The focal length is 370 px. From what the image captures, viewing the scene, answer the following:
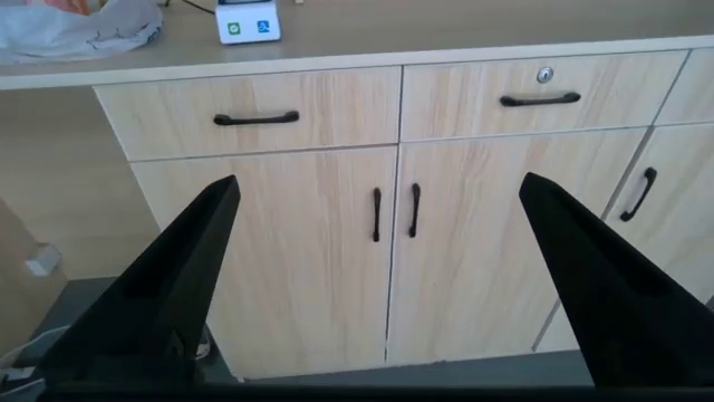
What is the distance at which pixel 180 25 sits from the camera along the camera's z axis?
625 millimetres

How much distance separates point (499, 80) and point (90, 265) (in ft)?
5.047

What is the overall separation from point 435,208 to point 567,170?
258 millimetres

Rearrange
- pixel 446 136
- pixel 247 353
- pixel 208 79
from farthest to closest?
pixel 247 353, pixel 446 136, pixel 208 79

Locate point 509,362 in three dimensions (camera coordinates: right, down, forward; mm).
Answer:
(480, 513, 1153)

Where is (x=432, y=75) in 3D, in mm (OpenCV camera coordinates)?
(112, -182, 543)

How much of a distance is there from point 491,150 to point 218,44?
47.7 cm

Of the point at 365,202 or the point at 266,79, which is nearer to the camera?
the point at 266,79

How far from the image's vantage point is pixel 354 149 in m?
0.608

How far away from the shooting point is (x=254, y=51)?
51.8cm

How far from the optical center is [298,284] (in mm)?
817

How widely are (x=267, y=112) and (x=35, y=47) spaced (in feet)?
1.009

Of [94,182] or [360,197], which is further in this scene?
[94,182]

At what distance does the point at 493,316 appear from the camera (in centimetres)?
103.0

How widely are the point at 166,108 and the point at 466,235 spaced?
1.982 feet

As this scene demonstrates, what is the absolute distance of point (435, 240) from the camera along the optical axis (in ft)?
2.577

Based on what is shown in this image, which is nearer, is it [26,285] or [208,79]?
[208,79]

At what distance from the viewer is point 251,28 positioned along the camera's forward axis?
549 mm

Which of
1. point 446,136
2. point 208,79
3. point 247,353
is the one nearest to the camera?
point 208,79

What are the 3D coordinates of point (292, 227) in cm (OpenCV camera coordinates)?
(-12.0, 5.4, 70.1)

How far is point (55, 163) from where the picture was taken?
3.535ft

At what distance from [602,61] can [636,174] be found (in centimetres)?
30.6

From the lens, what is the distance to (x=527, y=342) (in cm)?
116.4
